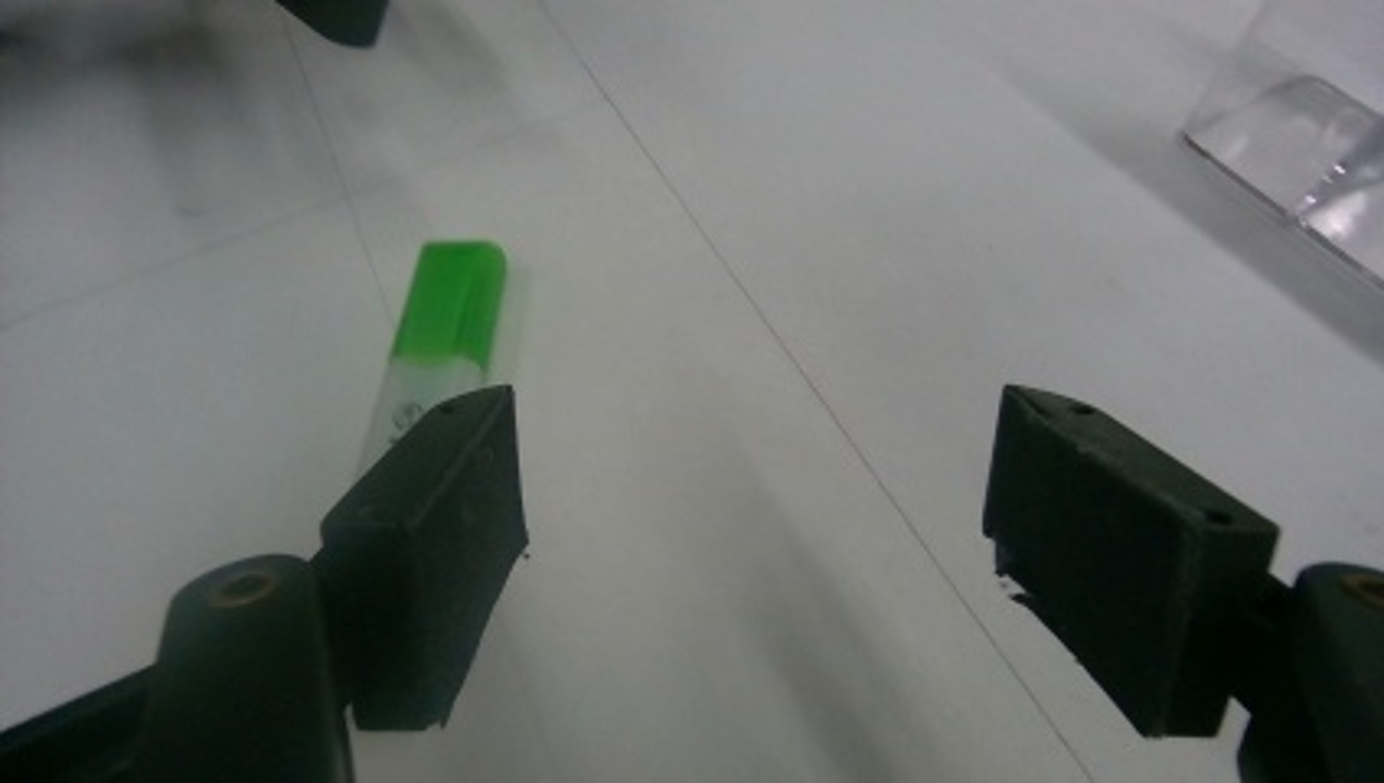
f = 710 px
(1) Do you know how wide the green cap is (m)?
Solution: Roughly 0.023m.
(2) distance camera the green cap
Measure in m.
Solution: It's about 0.181m away.
